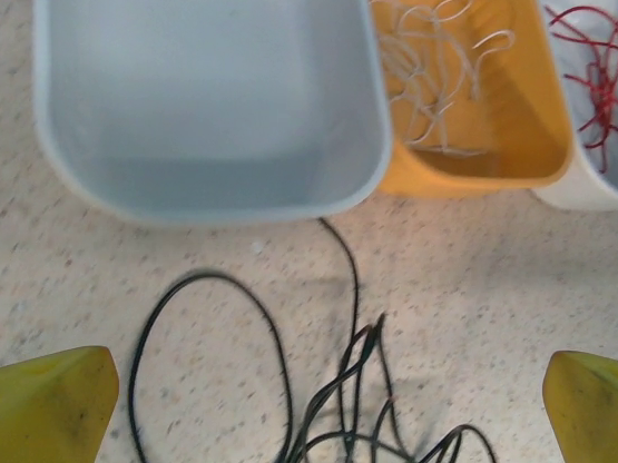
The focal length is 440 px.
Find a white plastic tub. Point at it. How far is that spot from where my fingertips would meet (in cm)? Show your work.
Where the fingertips would meet: at (328, 374), depth ≈ 9.3 cm
White plastic tub: at (209, 92), depth ≈ 26.6 cm
Forward = object depth - fingertip depth = 26.6 - 9.3 = 17.3 cm
Right of the fingertips ≈ -7.1 cm
Down from the fingertips ≈ -11.0 cm
Straight-line distance = sqrt(forward^2 + right^2 + down^2) = sqrt(17.3^2 + (-7.1)^2 + (-11.0)^2) = 21.7 cm
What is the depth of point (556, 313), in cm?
34.1
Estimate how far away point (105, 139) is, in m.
0.232
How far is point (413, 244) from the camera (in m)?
0.303
